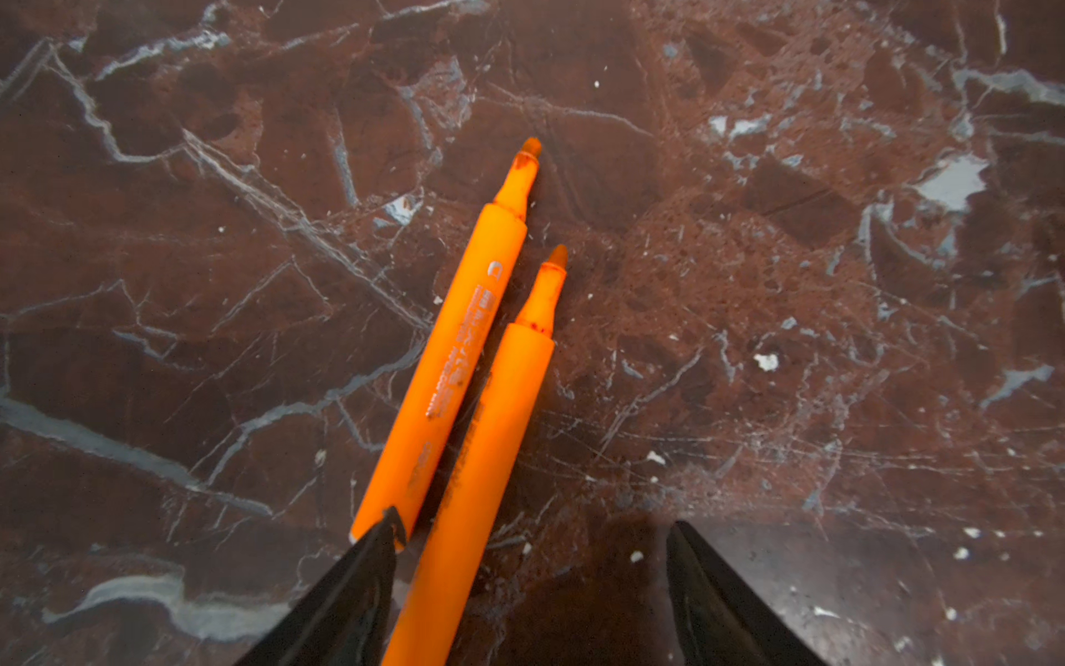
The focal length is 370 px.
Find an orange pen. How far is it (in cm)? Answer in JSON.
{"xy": [427, 625], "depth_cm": 9.4}
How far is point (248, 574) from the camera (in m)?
0.112
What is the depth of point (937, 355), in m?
0.106
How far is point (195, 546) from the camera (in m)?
0.115
